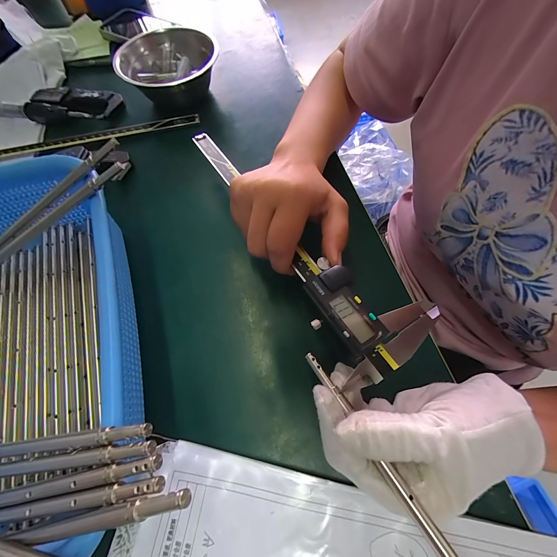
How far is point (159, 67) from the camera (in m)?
0.313
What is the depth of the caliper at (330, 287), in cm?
21.3
